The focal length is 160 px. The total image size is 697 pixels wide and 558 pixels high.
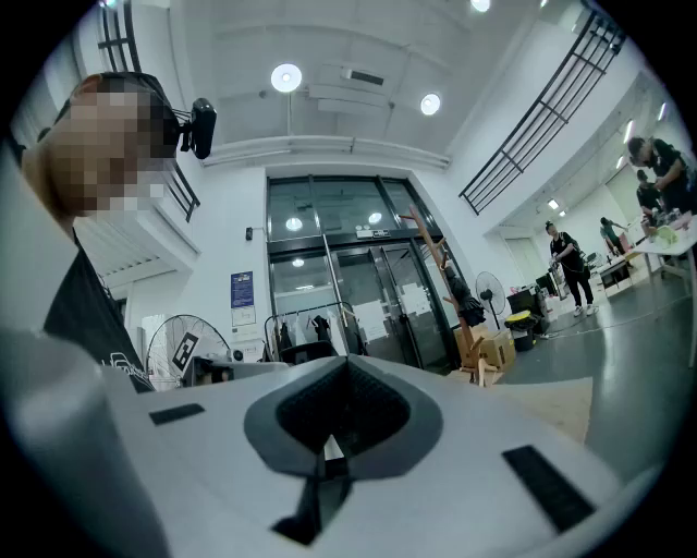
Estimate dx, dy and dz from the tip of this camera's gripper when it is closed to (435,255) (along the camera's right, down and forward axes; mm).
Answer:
(427, -156, 639)

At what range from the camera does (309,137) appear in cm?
258.4

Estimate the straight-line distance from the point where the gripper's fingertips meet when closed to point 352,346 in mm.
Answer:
2122

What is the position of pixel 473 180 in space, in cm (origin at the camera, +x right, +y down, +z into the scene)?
(310.0, -240.5, 318.0)

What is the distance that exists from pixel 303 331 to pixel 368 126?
4659 millimetres

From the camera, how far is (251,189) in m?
2.389

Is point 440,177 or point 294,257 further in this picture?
point 440,177

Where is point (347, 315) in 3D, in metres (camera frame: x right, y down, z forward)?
(-0.015, 0.533, 2.210)

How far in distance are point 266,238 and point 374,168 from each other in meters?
2.892

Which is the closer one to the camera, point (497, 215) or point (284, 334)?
point (284, 334)

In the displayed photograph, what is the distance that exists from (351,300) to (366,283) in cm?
36.2

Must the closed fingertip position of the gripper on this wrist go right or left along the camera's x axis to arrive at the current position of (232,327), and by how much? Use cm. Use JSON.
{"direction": "left", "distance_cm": 131.2}

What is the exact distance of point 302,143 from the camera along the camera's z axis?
105.24 inches

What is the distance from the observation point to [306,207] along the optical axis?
2.913 m

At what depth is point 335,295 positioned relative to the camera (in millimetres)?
2304

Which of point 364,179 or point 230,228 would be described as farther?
point 364,179

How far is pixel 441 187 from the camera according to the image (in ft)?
11.989

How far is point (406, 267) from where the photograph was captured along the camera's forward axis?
2780 mm

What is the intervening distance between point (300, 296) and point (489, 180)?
4766 millimetres

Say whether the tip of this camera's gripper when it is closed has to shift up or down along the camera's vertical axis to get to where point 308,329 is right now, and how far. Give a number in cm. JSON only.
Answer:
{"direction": "down", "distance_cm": 57.8}

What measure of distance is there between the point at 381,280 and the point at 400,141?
4004mm

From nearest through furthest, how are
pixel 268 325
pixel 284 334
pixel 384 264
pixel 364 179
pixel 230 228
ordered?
pixel 284 334, pixel 268 325, pixel 230 228, pixel 384 264, pixel 364 179

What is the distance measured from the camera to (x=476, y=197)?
10.838 feet

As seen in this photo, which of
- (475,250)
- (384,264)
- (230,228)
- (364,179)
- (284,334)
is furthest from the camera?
(364,179)

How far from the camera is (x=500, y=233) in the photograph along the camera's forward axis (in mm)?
3491

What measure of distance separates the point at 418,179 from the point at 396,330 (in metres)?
3.598

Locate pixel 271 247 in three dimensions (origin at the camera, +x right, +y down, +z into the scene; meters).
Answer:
(-1.160, -0.431, 2.317)
